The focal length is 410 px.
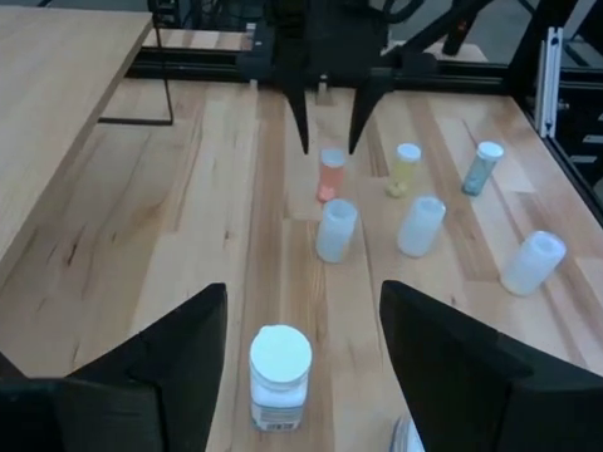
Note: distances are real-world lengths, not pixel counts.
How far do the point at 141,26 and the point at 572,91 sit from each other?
0.654 metres

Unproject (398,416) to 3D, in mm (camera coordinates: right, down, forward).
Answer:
(75, 148, 321)

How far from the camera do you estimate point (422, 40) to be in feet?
2.035

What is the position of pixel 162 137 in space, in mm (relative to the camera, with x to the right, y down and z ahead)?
(-189, -120, 537)

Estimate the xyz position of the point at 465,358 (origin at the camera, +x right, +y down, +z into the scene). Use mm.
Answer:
(27, 22, 70)

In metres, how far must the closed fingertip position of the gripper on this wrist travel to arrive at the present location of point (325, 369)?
0.252

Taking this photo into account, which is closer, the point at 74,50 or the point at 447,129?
the point at 74,50

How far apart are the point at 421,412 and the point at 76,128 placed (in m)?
0.308

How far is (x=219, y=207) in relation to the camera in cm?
45.7

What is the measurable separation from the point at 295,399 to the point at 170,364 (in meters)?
0.219

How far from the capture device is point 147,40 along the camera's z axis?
26.36 inches

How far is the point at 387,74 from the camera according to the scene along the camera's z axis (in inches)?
14.80

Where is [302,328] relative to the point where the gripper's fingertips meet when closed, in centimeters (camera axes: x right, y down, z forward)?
(-0.1, 7.1, 25.4)

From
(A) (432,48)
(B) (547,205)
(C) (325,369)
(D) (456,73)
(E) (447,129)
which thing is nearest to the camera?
(C) (325,369)

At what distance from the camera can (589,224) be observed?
0.493 metres

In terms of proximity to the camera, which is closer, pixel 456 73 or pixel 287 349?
pixel 287 349

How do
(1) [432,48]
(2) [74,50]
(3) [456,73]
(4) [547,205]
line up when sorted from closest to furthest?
(2) [74,50]
(4) [547,205]
(3) [456,73]
(1) [432,48]

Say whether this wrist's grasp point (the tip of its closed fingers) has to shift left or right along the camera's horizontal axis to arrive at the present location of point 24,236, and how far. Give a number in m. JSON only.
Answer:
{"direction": "left", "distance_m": 0.168}

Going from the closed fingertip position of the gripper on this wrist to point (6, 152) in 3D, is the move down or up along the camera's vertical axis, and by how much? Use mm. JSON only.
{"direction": "up", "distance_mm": 72}

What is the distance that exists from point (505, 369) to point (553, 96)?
0.683m

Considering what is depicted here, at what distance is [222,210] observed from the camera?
454mm

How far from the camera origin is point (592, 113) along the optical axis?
0.708 meters

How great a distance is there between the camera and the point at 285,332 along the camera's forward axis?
0.268m

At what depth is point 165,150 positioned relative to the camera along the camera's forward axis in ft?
1.707

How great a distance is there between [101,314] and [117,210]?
0.133m

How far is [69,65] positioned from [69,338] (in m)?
0.245
